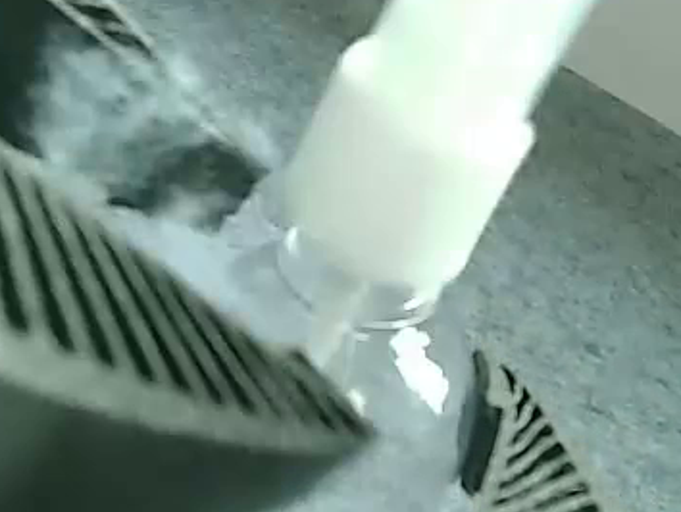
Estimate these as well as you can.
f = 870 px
The z-distance from the camera to the spot at (614, 181) is three hundred ninety-seven millimetres.
In this photo, of the spot at (183, 191) and the bottle at (435, 143), the one closer to the camera is the bottle at (435, 143).
The distance between the lens and the spot at (74, 147) is ninety-nine millimetres.
The spot at (664, 268) and the bottle at (435, 143) sit about three hundred seven millimetres from each other.
Looking at the spot at (664, 268) and the spot at (370, 341), the camera sits closer to the spot at (370, 341).
From where the picture was taken, the spot at (412, 110) is about eighty millimetres away.
